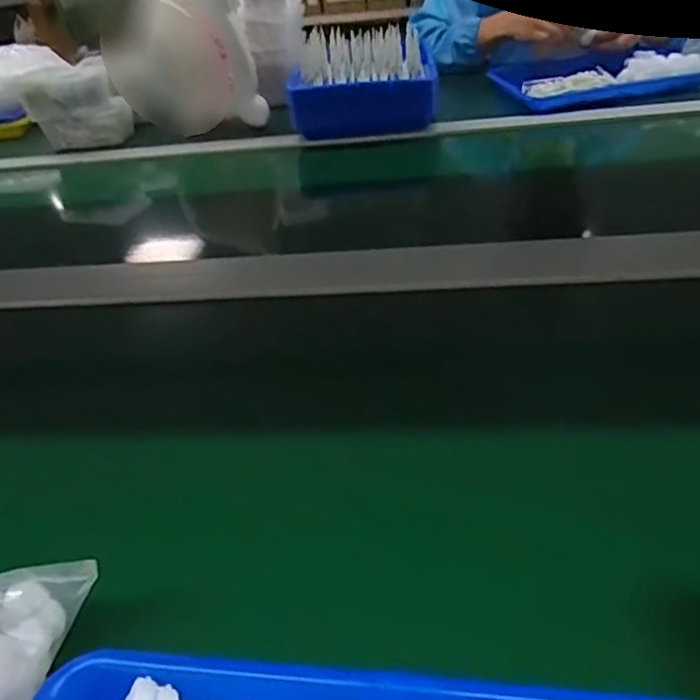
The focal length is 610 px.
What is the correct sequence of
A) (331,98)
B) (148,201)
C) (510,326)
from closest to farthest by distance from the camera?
(510,326) < (331,98) < (148,201)

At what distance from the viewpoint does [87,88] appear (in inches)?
41.28

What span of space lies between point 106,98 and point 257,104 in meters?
0.261

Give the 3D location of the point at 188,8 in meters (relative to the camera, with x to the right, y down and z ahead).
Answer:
(-0.271, -0.573, 1.032)

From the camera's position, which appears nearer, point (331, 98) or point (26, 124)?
point (331, 98)

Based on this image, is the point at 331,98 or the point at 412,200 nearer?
the point at 331,98

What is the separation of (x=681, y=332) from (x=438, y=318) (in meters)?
0.276

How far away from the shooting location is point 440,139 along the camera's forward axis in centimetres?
105.8

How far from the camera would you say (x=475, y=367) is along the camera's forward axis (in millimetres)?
779

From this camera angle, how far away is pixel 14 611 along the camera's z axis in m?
0.326

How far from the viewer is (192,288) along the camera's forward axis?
0.733m

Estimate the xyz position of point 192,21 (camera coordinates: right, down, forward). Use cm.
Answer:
(-26.7, -55.7, 104.3)

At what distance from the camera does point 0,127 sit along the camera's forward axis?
1273 mm

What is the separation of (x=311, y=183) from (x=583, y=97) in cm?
49.0

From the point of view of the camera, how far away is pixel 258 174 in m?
1.118

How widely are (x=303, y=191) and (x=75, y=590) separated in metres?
0.911

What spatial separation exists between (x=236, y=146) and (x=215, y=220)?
0.241 m

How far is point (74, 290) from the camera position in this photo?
2.619ft

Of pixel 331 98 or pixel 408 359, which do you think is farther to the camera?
pixel 331 98

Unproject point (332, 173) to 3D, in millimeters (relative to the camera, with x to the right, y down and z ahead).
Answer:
(-31, -318, 1109)

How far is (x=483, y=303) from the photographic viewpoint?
2.504ft

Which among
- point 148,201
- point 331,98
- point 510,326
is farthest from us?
point 148,201

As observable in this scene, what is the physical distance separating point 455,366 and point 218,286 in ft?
1.021
